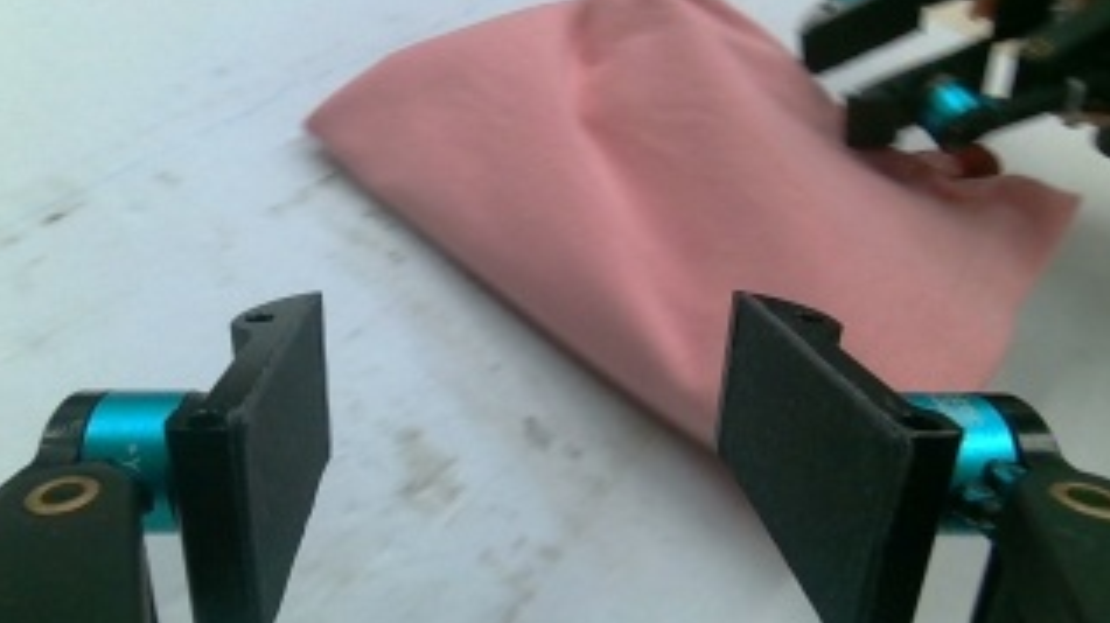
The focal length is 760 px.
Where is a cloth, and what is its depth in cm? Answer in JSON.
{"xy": [695, 187], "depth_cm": 22.0}
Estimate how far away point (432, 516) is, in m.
0.170
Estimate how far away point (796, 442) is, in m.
0.091
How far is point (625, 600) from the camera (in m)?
0.166
